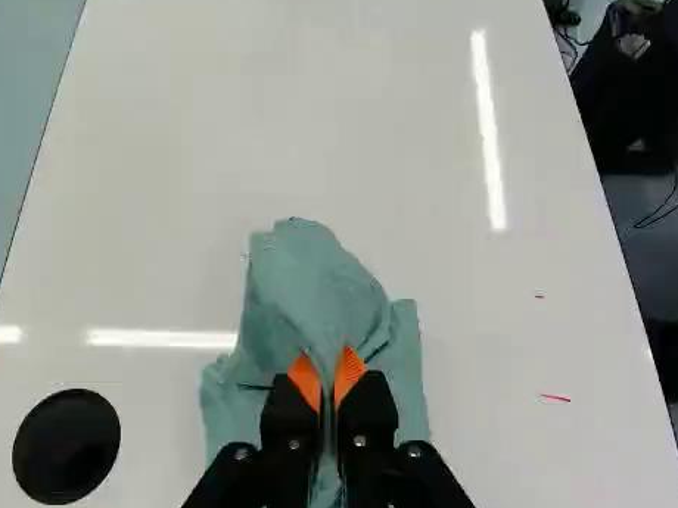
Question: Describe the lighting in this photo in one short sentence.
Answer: Bright overhead lights leave streaky white reflections on the glossy surface.

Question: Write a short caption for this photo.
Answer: Gripper pinching a teal cloth on a white table

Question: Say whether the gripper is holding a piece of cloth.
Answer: Yes, it is.

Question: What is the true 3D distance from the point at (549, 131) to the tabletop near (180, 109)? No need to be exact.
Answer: 0.41m

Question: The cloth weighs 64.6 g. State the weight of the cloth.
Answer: 64.6 g

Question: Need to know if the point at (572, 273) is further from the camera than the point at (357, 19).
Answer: No

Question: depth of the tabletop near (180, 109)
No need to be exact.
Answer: 0.41m

